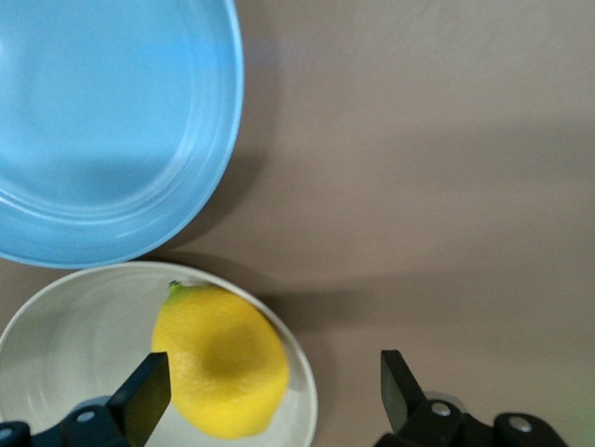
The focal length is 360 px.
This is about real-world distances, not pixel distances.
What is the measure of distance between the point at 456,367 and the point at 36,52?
301mm

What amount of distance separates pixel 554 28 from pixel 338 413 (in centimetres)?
25.8

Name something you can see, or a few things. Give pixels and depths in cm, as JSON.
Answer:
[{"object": "beige plate", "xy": [57, 345], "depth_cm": 22.3}, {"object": "yellow lemon", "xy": [220, 359], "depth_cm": 17.6}]

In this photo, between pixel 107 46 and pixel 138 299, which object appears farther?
pixel 138 299

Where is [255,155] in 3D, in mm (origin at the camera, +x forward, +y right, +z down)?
(195, -24, -38)

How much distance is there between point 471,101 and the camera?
18.1 cm

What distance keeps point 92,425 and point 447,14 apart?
21.2 centimetres

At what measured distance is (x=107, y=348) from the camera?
0.769 ft

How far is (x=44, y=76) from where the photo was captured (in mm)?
180

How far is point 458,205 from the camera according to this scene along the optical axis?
0.655 feet

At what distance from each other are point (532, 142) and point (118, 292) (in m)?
0.248

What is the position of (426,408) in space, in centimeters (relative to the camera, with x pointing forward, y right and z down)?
(10.5, 3.7, 5.4)

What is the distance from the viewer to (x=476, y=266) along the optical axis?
212 mm

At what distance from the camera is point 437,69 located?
17.6 cm

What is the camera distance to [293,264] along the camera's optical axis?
21.7cm

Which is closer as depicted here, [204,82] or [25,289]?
[204,82]

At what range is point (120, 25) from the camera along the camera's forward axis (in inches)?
6.69

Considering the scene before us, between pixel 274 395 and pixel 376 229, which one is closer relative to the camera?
pixel 274 395
